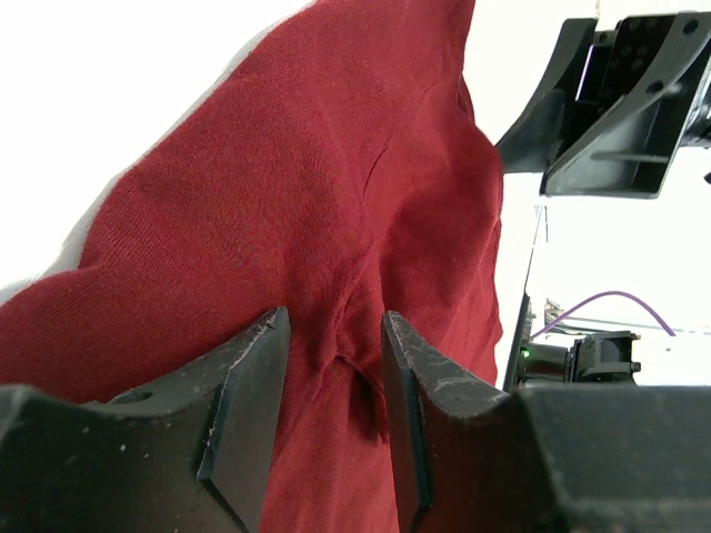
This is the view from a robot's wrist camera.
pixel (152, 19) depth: 4 in
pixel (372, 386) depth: 8 in
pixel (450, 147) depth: 10 in
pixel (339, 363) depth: 7 in
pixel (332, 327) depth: 6 in
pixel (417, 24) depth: 9 in
